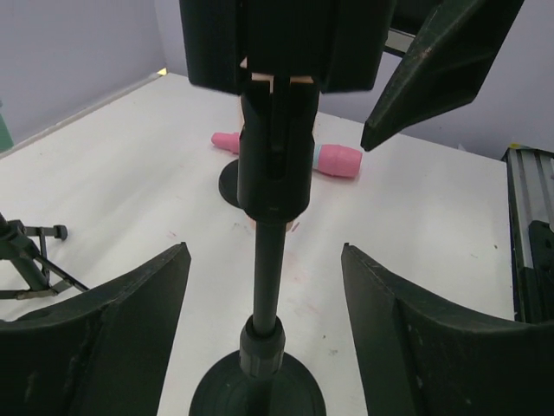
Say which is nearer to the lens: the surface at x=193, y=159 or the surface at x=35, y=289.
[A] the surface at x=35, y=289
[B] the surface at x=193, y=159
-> A
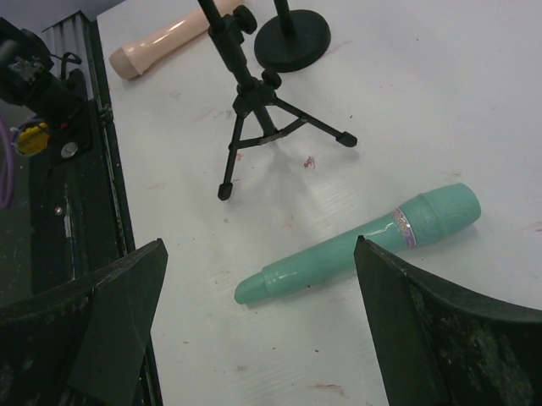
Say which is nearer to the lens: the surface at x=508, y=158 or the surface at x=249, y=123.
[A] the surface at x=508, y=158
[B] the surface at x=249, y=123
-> A
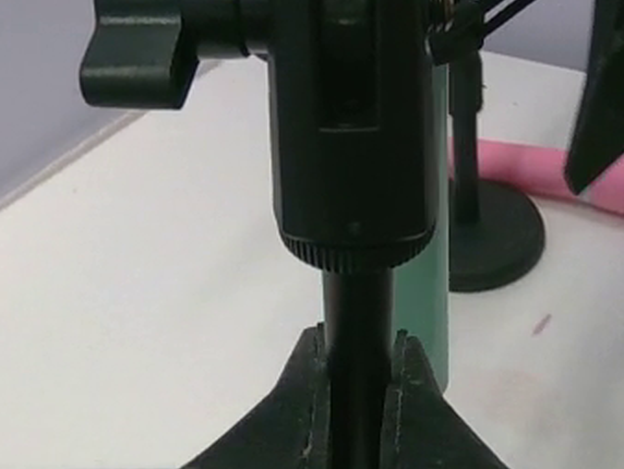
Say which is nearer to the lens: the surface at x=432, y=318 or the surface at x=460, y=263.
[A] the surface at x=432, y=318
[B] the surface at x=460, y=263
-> A
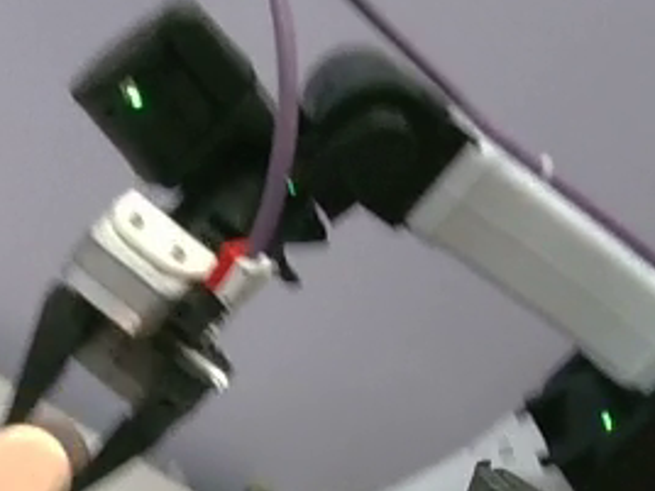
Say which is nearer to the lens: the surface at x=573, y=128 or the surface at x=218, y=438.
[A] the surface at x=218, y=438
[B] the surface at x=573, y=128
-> B
